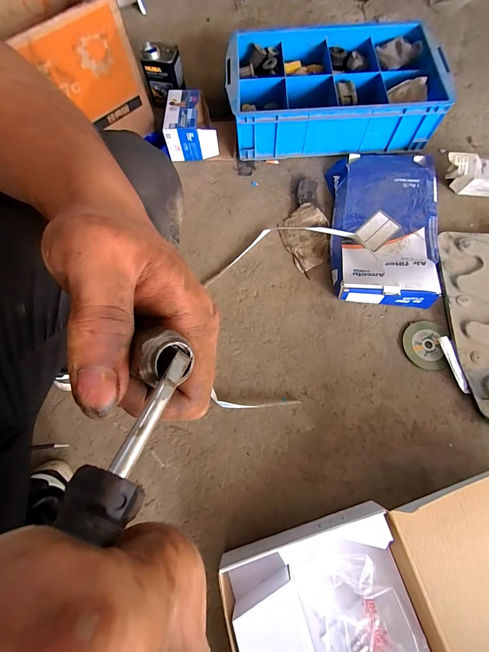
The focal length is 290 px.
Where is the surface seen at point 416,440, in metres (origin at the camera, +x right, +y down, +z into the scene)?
(0.327, 0.218, 0.546)

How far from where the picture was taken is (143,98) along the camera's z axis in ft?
2.238

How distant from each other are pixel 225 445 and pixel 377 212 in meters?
0.633

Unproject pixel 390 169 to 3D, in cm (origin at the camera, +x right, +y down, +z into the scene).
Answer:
(36.3, -38.9, 71.6)

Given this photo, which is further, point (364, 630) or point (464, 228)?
point (464, 228)

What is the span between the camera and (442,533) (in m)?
0.448

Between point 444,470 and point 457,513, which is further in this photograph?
point 444,470

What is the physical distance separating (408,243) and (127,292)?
2.381 feet

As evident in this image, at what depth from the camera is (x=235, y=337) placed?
0.624 meters

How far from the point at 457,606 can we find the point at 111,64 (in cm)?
112.6

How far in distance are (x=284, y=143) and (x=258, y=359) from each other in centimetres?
55.5

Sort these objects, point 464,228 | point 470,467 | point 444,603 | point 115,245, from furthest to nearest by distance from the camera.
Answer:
point 464,228 > point 470,467 > point 444,603 > point 115,245

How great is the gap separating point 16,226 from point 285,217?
0.590 meters

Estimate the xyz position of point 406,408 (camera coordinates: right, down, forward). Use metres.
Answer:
(0.318, 0.161, 0.564)

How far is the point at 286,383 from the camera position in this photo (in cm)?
58.6

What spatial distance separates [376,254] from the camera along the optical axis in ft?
2.151

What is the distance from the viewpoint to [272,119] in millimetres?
667

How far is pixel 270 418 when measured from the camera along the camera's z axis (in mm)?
563

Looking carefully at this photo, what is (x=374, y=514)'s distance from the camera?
1.493ft

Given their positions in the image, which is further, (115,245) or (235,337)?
(235,337)

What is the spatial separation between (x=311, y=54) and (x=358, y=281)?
26.59 inches

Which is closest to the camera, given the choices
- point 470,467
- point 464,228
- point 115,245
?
point 115,245

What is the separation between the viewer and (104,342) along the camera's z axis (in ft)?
0.316
